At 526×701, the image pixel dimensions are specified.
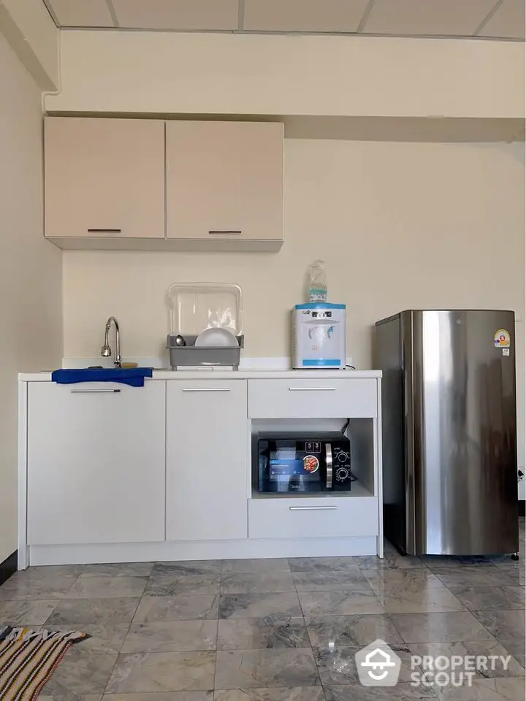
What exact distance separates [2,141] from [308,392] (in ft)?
5.45

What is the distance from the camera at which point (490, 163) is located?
9.31ft

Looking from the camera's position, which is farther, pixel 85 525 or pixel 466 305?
pixel 466 305

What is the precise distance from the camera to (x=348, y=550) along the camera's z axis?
2.19 m

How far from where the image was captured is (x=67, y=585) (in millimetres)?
1900

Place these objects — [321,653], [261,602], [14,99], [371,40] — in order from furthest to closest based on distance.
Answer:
[371,40] → [14,99] → [261,602] → [321,653]

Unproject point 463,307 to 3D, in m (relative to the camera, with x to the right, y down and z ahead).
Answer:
(1.18, -0.25, 2.82)

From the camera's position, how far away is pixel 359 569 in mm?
2039

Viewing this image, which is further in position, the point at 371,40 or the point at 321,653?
the point at 371,40

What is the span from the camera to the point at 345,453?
230cm

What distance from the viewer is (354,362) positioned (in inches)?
109

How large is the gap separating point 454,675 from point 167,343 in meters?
1.84

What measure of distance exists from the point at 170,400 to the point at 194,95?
153 cm

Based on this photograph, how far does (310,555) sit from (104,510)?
37.2 inches

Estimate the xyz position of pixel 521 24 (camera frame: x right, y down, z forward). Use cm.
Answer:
(130, -163, 240)

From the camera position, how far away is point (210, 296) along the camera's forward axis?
2738 mm

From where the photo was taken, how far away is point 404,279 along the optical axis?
2.79 metres

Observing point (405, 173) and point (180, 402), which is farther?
point (405, 173)

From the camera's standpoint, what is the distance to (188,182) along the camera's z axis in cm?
241

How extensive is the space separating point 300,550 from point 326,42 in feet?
8.24

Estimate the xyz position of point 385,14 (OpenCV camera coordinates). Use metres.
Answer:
(0.59, -1.63, 2.31)

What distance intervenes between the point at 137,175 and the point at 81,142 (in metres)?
0.32

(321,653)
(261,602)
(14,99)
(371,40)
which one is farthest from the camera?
(371,40)
